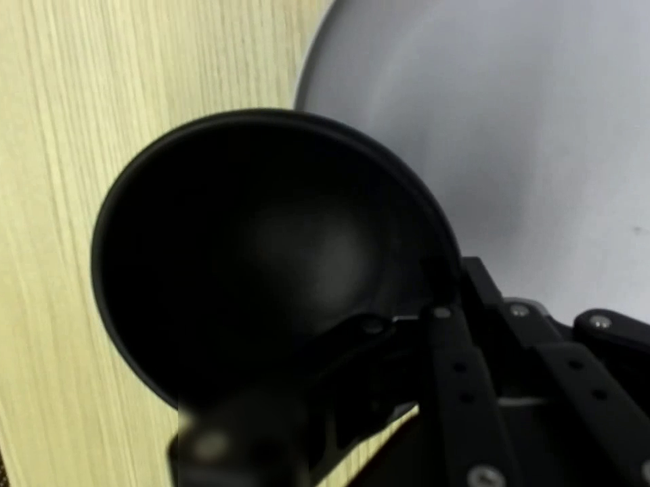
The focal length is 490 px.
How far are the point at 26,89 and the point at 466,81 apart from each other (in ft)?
0.800

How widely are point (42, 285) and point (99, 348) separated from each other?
0.178 ft

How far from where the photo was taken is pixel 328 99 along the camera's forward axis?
0.238 metres

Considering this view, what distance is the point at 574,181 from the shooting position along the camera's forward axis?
22.4 centimetres

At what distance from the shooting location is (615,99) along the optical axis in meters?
0.209

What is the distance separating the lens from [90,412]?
0.359 metres

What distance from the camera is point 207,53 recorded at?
0.843 feet

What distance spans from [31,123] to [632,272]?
33.5 cm

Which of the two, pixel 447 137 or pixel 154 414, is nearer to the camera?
pixel 447 137

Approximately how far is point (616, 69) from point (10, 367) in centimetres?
41.4

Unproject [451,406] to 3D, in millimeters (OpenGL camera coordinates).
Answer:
(21, -27, -82)

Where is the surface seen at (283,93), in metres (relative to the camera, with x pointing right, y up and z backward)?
(-0.021, 0.077, -0.253)

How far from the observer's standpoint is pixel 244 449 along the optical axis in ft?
0.277

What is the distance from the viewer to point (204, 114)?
0.881ft

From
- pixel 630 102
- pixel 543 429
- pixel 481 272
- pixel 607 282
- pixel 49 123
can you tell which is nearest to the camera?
pixel 543 429

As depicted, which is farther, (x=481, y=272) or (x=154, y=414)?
(x=154, y=414)

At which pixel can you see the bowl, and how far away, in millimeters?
[249, 230], 203 millimeters

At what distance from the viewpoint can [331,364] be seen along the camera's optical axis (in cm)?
10.7
